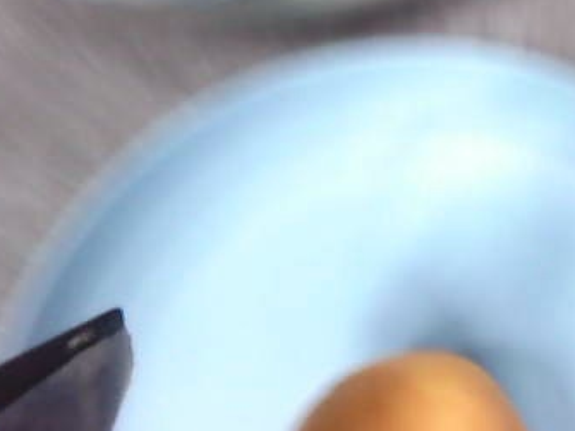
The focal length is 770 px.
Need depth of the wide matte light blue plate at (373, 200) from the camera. 20.9 centimeters
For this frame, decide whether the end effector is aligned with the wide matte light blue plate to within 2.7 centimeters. Yes
